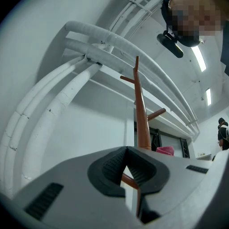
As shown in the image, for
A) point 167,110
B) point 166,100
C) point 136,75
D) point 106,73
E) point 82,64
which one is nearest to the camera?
point 136,75

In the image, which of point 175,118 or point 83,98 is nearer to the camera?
point 83,98

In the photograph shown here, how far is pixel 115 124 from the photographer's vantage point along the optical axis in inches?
24.67

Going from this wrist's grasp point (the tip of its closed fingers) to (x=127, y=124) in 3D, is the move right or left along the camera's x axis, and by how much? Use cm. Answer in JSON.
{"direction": "right", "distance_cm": 10.4}

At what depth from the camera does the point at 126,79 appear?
312 mm

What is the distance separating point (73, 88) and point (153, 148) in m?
1.485

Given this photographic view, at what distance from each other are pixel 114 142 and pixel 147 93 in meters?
0.888

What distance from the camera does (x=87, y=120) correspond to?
536 millimetres

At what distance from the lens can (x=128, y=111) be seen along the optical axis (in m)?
0.752

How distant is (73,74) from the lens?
0.669 metres

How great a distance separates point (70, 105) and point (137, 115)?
21.78 inches

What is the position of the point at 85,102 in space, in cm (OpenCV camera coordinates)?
(-26.4, -11.1, 59.9)

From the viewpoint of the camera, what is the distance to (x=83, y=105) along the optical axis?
57.5 cm

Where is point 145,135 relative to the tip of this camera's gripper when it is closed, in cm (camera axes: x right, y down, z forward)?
(4.5, -0.4, 3.3)

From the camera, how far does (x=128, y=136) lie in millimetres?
592

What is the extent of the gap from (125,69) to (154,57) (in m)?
1.416

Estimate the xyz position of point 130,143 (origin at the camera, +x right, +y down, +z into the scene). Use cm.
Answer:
(14.2, 25.9, 56.8)

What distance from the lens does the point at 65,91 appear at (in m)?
0.312

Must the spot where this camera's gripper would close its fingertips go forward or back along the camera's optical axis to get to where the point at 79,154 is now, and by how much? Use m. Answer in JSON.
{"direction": "forward", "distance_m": 0.287}

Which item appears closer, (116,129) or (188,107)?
(116,129)

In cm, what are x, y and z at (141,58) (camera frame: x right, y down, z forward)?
(22.8, -52.1, 47.7)

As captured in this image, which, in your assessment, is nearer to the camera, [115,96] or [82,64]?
[82,64]

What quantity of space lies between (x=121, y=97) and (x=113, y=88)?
0.157m

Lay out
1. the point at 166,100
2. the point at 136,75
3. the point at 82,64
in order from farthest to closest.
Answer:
the point at 166,100 → the point at 82,64 → the point at 136,75

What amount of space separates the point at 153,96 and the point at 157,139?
0.835 meters

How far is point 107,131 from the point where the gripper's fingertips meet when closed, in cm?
46.8

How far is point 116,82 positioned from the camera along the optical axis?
793 mm
